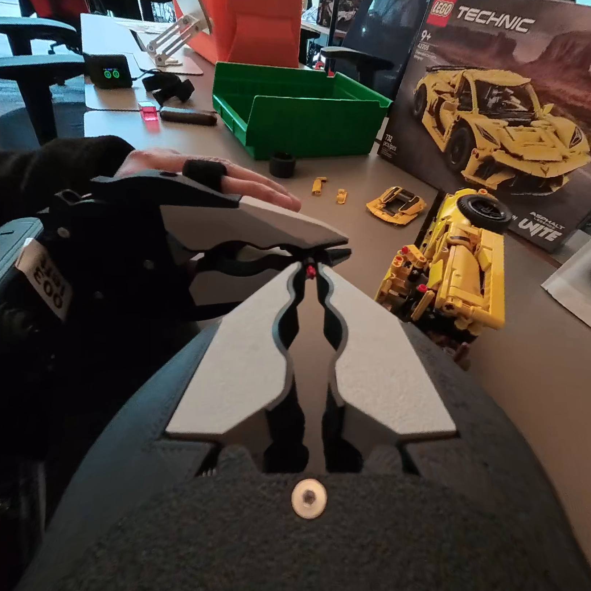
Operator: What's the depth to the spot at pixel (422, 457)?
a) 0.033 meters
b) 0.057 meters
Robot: b
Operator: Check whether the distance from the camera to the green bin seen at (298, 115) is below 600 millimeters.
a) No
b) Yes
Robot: b
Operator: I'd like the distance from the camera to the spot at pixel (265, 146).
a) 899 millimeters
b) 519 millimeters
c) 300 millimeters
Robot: b
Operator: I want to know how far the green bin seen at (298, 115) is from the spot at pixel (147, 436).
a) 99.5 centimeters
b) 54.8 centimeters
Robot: b
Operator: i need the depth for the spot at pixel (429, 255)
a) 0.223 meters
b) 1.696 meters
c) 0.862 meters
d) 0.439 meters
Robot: a
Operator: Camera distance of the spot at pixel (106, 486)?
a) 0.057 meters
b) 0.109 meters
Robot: a
